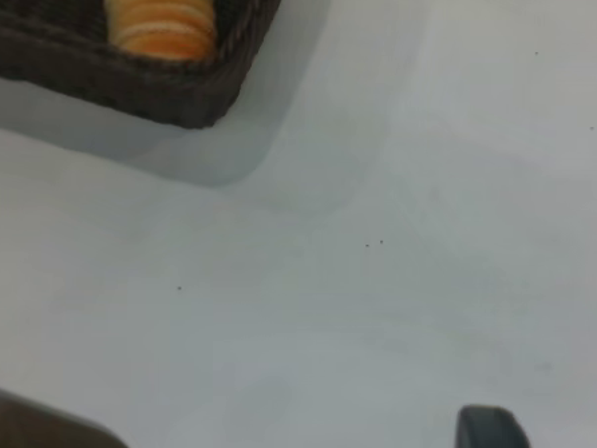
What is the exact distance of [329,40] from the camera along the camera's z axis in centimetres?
54.4

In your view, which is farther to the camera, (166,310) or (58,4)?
(58,4)

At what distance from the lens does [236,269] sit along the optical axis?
0.46 m

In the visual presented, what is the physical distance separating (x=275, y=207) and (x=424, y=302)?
0.10 metres

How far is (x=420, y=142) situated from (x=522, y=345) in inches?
5.54

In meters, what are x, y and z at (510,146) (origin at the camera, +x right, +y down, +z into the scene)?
(0.130, -0.048, 0.507)

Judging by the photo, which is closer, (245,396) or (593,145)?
(245,396)

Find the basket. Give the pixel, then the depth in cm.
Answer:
(71,82), 48.1 cm

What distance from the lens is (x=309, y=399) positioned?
0.43 m

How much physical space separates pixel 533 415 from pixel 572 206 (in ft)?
0.43

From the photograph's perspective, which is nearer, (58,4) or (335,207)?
(335,207)

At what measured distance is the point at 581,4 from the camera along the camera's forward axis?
56.1 centimetres

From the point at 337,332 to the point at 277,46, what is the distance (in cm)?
20.3

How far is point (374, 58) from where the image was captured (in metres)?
0.54

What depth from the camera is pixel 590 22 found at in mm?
554

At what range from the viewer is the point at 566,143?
508 mm

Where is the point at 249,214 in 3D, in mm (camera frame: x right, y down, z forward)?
(-29, -6, 481)

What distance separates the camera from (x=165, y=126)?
0.51 m
